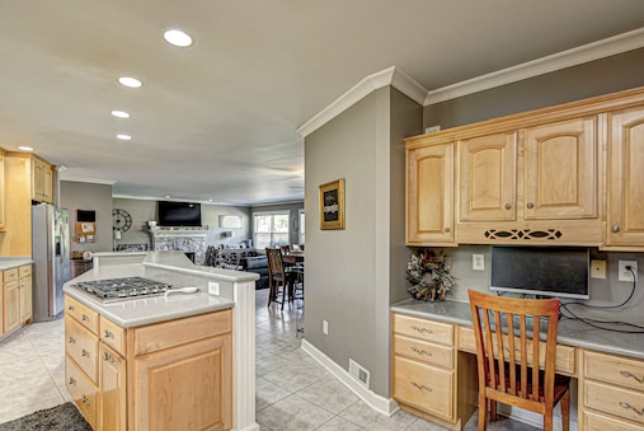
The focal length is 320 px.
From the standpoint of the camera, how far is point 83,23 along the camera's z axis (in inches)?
69.6

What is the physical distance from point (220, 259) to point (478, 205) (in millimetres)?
7355

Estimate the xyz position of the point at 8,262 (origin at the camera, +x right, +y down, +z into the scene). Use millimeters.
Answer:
(-4264, 643, 4123)

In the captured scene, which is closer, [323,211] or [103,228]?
[323,211]

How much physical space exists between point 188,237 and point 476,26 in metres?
10.9

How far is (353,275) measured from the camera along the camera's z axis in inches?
109

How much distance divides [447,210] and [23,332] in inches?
215

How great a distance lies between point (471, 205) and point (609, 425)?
138 cm

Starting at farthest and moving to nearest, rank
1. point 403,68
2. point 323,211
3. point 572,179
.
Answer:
point 323,211, point 403,68, point 572,179

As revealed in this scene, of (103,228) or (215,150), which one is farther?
(103,228)

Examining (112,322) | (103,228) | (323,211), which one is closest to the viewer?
(112,322)

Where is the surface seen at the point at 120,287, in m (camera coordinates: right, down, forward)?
(-1.42, 0.51, 2.17)

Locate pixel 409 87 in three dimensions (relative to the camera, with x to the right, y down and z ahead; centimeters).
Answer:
(67, -98, 264)

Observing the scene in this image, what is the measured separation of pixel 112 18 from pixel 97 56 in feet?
1.62

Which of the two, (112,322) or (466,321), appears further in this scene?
(466,321)

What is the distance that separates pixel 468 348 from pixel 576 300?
80 centimetres

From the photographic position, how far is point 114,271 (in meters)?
2.82

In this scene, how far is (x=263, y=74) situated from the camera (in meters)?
2.42

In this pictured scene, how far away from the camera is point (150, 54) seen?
6.89ft

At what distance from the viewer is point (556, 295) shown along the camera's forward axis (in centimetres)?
214

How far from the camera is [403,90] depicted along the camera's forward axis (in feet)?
8.59

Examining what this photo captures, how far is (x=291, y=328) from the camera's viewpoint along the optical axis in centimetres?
443

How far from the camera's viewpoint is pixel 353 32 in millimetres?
1958
